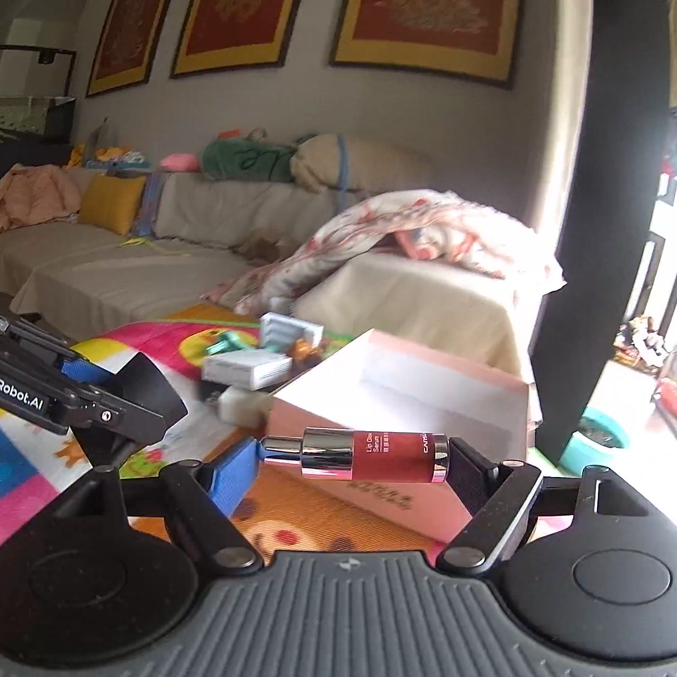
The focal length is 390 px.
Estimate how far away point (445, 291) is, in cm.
52.0
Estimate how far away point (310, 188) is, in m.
1.176
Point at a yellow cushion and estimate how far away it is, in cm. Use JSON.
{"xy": [111, 200], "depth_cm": 137.7}
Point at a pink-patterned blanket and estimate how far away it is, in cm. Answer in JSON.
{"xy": [429, 224], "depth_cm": 54.1}
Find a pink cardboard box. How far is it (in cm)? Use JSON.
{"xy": [383, 381], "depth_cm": 45.7}
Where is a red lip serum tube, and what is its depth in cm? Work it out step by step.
Pixel: (325, 452)
Opposite edges: (353, 479), (355, 431)
Size in pixels = √((355 − 353)² + (479 − 431)²) = 48 px
Actual size ≈ 1.7 cm
Depth = focal length × actual size ÷ size in pixels = 390 × 1.7 ÷ 48 = 13.8 cm
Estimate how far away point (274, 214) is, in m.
1.242
